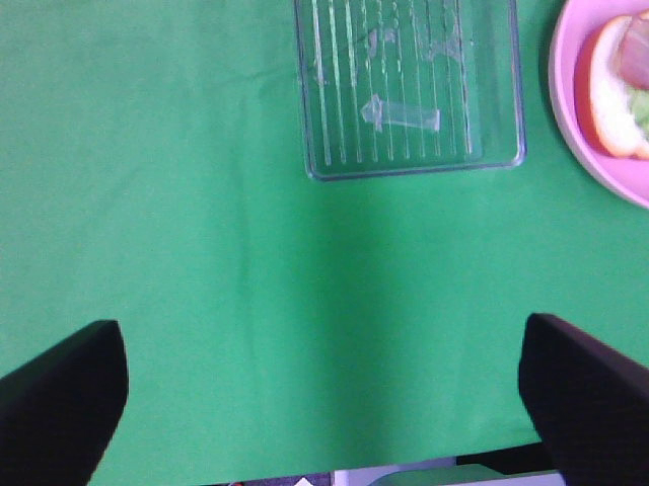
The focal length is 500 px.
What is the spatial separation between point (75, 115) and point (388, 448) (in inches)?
12.21

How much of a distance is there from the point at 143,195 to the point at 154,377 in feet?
0.402

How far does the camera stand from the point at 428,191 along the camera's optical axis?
0.353m

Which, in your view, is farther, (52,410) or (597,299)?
(597,299)

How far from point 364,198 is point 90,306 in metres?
0.198

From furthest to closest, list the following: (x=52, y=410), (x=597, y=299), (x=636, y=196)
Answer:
1. (x=597, y=299)
2. (x=636, y=196)
3. (x=52, y=410)

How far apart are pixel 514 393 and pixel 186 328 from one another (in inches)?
9.21

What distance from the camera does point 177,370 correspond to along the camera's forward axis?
34.0cm

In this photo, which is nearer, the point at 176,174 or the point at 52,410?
the point at 52,410

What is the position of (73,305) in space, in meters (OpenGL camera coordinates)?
(-0.166, -0.056, -0.336)

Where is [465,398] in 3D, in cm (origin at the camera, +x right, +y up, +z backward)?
(10.1, -12.5, -35.4)

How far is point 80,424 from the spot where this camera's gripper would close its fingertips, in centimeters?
5.3

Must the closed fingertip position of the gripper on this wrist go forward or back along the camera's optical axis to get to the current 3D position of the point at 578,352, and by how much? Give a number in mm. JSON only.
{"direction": "back", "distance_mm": 23}

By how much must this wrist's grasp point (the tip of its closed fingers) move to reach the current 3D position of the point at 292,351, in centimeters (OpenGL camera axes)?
(-2.1, -5.9, -22.5)

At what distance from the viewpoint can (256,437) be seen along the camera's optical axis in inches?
13.52

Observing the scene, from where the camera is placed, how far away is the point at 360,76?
0.348 m

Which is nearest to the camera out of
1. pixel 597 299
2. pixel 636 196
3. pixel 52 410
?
pixel 52 410

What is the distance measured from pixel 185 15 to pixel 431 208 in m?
0.213

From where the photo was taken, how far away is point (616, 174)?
1.117 feet

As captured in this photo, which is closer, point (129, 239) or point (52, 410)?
point (52, 410)

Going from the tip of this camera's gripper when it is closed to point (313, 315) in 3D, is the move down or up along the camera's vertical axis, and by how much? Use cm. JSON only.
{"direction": "down", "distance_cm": 3.4}

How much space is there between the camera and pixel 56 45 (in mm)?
334

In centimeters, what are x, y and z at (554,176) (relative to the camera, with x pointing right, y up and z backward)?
(16.5, 3.1, -35.9)

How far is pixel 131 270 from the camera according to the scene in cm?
33.9

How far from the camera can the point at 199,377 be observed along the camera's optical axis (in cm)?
34.1

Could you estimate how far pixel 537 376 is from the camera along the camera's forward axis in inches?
4.46

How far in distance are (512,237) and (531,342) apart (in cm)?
25.7
